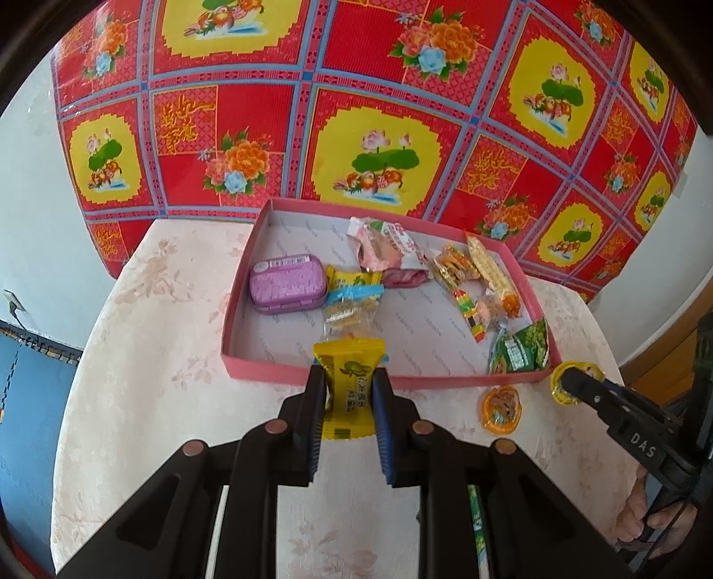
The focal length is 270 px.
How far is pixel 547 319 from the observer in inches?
10.73

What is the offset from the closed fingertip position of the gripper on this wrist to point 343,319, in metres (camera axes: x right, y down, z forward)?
(-0.001, -0.024, 0.053)

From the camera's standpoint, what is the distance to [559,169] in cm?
20.2

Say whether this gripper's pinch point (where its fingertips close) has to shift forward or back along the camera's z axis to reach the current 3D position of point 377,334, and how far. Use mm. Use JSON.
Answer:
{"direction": "forward", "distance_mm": 77}

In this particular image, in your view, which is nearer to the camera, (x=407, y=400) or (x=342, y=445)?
(x=407, y=400)

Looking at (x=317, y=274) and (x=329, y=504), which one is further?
(x=317, y=274)

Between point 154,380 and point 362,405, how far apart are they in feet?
0.458

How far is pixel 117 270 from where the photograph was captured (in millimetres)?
288

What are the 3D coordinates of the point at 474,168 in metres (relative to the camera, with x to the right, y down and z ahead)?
(0.126, -0.131, 0.220)

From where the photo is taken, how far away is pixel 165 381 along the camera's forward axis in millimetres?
148

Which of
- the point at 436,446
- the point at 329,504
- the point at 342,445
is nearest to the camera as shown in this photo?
the point at 436,446

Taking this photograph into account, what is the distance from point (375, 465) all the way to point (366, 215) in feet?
0.723

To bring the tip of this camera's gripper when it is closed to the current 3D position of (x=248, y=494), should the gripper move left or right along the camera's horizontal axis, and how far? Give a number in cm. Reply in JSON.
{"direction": "left", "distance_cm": 2.3}

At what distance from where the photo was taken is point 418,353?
8.06 inches

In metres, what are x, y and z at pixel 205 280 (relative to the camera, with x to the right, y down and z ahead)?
(-0.116, -0.019, 0.205)

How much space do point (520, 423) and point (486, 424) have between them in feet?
0.151

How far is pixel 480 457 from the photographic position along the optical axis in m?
0.065

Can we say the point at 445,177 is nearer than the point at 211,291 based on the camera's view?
No

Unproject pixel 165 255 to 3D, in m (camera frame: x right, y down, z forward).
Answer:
(-0.166, -0.044, 0.209)

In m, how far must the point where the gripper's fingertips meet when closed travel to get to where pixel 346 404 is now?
0.020

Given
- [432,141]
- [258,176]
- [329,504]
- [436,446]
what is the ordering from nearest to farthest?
1. [436,446]
2. [329,504]
3. [432,141]
4. [258,176]

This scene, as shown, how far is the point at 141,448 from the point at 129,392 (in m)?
0.040

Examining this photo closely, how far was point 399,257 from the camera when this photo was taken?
22.2 centimetres

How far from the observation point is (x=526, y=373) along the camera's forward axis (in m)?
0.175

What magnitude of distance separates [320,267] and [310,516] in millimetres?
172

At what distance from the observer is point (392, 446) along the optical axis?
73 millimetres

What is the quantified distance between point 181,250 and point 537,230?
1.317ft
